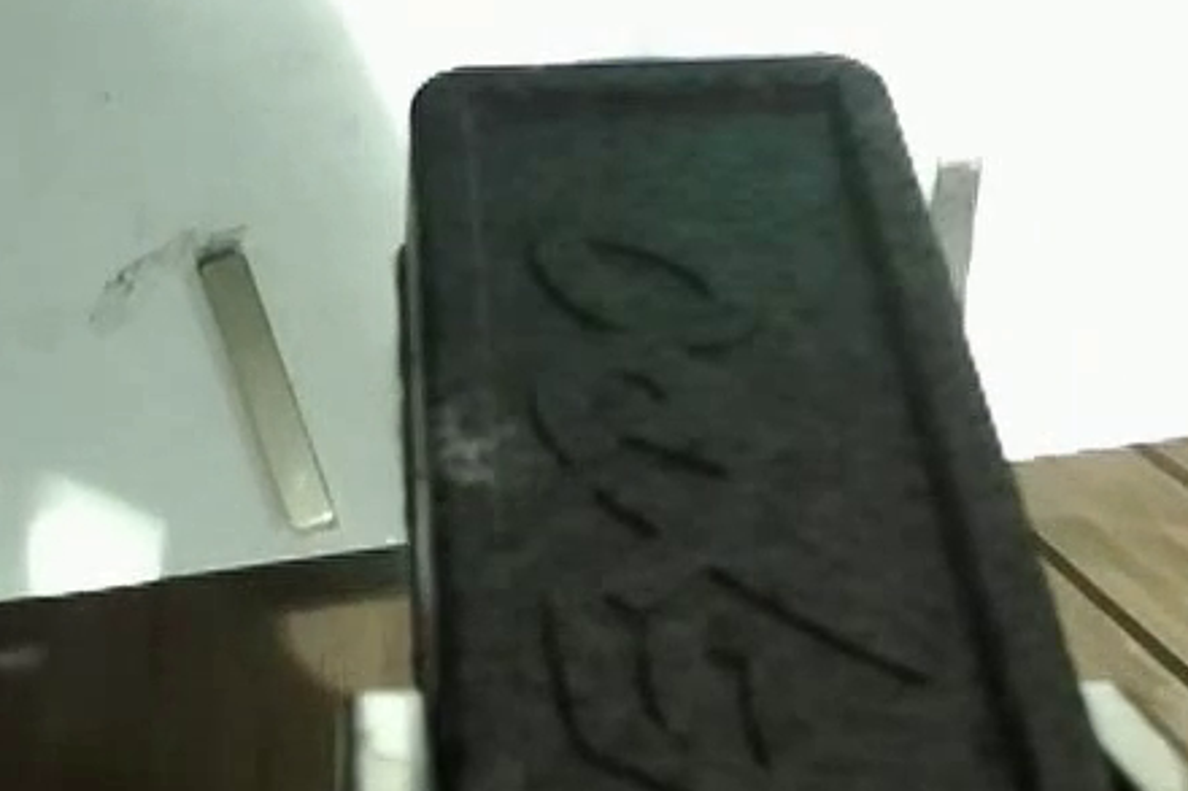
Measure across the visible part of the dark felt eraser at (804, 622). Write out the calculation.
Actual size ≈ 5.0 cm
Opposite edges: (428, 716), (1041, 564)
Size in the image = √((1041 - 428)² + (716 - 564)²) = 632 px
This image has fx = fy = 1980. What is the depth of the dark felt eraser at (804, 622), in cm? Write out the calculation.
Distance from the camera = focal length · actual size / size in the image = 1980 · 5.0 / 632 = 15.7 cm
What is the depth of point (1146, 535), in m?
0.95
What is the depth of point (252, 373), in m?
0.40
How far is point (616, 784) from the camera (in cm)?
14.3
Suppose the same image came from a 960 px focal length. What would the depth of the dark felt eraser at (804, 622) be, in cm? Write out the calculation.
Distance from the camera = focal length · actual size / size in the image = 960 · 5.0 / 632 = 7.6 cm
